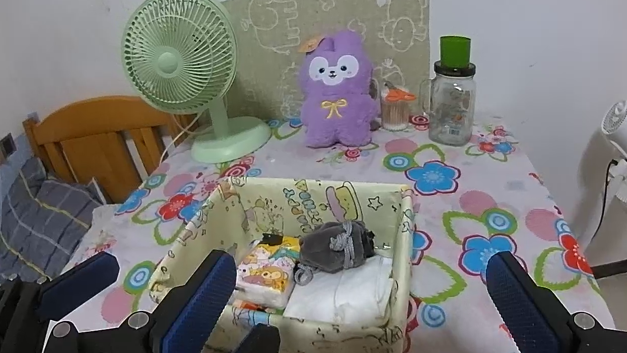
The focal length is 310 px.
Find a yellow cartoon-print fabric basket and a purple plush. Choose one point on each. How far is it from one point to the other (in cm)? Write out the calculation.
Yellow cartoon-print fabric basket: pixel (242, 208), depth ≈ 32.1 cm
Purple plush: pixel (338, 109), depth ≈ 52.5 cm
Difference in the image plane ≈ 16.8 cm
Depth difference = 52.5 - 32.1 = 20.4 cm
Total distance = √(difference in the image plane² + depth difference²) = √(16.8² + 20.4²) = 26.4 cm
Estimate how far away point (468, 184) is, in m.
0.43
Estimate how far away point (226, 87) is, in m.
0.47
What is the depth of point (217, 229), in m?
0.28
